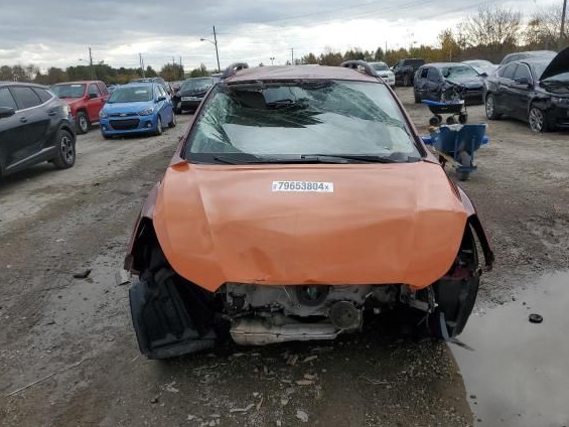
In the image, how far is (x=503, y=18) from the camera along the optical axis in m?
53.3

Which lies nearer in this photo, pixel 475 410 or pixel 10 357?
pixel 475 410

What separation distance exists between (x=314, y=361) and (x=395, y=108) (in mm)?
2070

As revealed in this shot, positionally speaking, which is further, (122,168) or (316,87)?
(122,168)

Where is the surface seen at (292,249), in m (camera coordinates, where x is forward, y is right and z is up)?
(2.59, 0.04, -0.18)

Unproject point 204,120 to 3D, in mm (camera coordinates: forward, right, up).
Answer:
(3970, -629, 736)

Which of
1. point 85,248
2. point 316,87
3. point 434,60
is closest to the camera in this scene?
point 316,87

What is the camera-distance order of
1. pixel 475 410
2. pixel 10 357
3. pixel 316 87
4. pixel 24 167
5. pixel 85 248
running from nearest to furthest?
pixel 475 410 → pixel 10 357 → pixel 316 87 → pixel 85 248 → pixel 24 167

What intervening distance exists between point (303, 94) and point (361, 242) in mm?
1882

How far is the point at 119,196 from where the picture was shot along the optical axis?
25.9 ft

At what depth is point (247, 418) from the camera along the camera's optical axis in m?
2.78

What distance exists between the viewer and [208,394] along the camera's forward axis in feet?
9.81

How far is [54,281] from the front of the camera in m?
4.73

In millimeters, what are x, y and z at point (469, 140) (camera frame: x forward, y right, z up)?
(7849, 2892, 1141)

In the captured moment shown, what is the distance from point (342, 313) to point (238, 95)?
2180mm

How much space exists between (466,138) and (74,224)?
5.87 meters

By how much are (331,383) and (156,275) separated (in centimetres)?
124

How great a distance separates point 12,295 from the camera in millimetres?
4461

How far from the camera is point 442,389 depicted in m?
3.01

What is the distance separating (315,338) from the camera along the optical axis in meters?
2.84

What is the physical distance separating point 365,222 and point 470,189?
5228 millimetres

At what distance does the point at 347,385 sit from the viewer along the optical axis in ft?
9.98

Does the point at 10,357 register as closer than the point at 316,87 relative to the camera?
Yes
